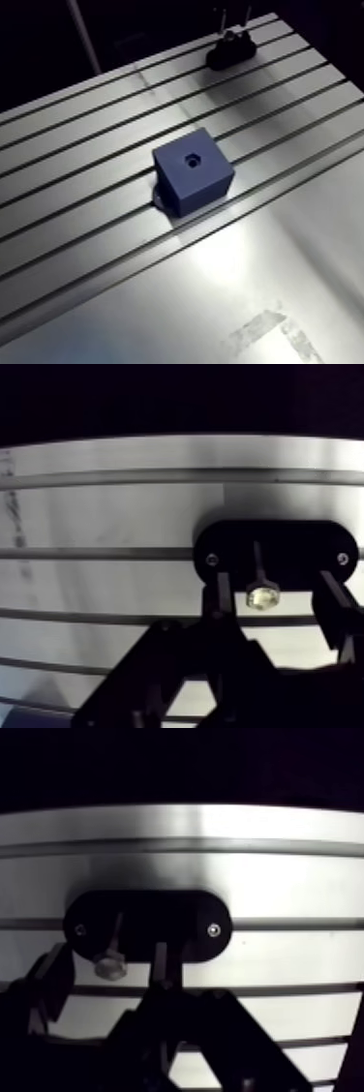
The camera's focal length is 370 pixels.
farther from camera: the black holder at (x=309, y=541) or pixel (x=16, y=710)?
Pixel (x=16, y=710)
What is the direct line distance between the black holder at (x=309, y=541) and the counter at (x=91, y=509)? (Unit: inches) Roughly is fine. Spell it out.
Five inches
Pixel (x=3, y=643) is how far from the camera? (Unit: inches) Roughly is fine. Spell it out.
Eleven inches
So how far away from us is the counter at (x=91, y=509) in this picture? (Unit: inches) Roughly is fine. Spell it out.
Nine inches
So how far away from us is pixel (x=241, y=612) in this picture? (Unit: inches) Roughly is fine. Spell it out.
Ten inches
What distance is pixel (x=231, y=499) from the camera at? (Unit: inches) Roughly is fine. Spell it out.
Nine inches
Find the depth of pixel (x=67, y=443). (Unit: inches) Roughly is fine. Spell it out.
Nine inches
